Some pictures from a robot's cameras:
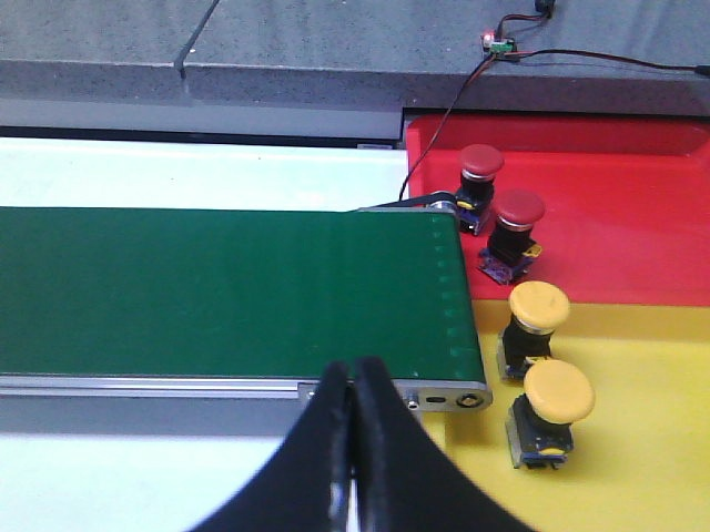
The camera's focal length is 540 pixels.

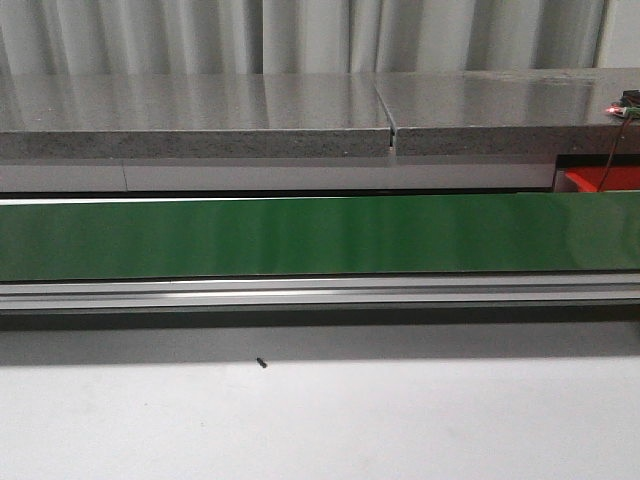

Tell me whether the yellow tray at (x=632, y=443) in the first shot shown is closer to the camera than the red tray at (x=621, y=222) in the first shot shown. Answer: yep
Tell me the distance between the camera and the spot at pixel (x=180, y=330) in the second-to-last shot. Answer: 34.3 centimetres
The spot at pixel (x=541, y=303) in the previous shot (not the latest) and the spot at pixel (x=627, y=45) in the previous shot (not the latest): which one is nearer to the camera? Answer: the spot at pixel (x=541, y=303) in the previous shot (not the latest)
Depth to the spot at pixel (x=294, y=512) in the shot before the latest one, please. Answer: 6.4 centimetres
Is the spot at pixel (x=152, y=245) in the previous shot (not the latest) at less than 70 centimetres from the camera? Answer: yep
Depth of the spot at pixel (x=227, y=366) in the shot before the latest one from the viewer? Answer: 32.6 centimetres
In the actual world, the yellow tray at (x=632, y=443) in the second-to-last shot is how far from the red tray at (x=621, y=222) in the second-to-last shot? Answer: 22.5 centimetres
